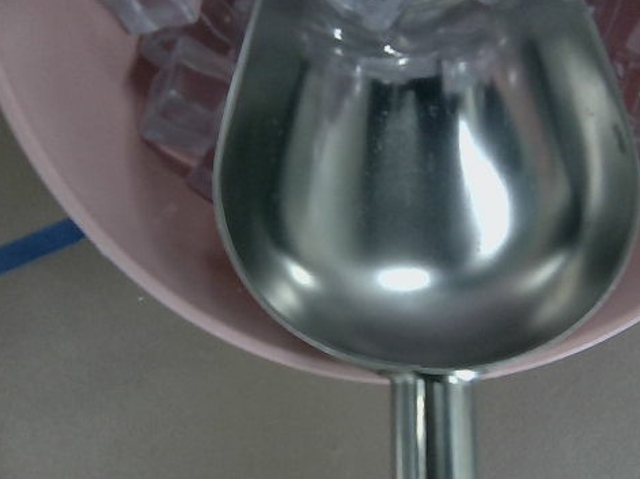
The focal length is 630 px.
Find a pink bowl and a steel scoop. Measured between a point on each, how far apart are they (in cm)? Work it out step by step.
Pink bowl: pixel (57, 56), depth ≈ 16.0 cm
Steel scoop: pixel (428, 190), depth ≈ 16.2 cm
Gap across the image ≈ 10.1 cm
Depth gap = 16.2 − 16.0 = 0.2 cm
Straight-line distance = √(gap across the image² + depth gap²) = √(10.1² + 0.2²) = 10.1 cm
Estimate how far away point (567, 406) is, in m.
0.278
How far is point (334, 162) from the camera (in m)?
0.164
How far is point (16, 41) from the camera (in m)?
0.148
